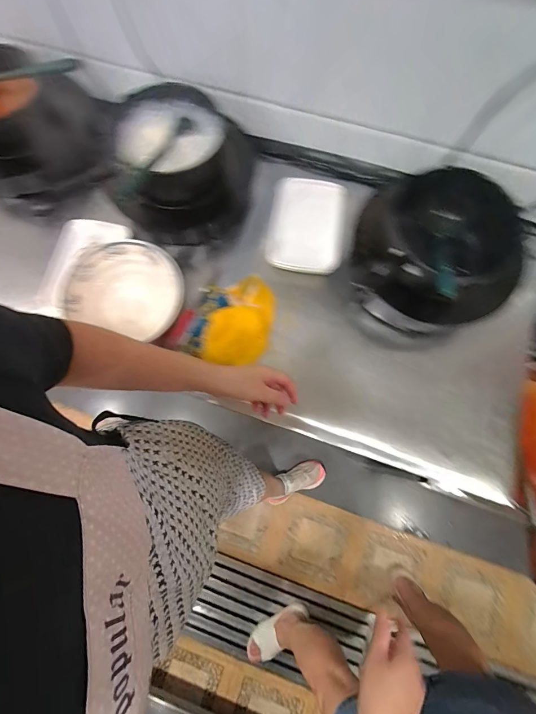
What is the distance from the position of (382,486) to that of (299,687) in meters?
0.698

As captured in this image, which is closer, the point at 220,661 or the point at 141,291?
the point at 141,291

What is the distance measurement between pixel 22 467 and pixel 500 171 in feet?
2.782

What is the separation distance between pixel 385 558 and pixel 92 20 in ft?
5.618

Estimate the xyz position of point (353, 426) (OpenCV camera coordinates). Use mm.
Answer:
(161, 132, 631)

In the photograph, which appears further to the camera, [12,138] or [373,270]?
[12,138]

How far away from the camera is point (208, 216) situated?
0.675 meters

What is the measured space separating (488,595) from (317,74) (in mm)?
1715

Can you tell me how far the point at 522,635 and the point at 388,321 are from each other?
4.366 feet

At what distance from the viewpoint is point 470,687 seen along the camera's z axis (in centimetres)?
66.7

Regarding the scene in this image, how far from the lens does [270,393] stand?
0.455 metres

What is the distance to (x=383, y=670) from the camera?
0.372m

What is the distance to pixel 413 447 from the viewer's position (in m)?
0.624

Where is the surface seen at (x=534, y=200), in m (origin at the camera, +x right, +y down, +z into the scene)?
(0.539, -0.318, 0.681)

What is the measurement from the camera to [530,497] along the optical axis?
66.5cm

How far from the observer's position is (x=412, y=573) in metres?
1.200

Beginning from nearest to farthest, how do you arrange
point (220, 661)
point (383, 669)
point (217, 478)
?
point (383, 669) → point (217, 478) → point (220, 661)

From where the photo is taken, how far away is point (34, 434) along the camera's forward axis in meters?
0.178

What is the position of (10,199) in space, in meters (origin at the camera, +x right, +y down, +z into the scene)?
(-0.599, -0.364, 0.736)

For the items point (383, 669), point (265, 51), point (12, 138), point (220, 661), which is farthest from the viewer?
point (220, 661)

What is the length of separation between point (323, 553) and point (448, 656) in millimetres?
443

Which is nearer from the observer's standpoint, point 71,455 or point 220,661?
point 71,455

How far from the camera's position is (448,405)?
0.604 meters
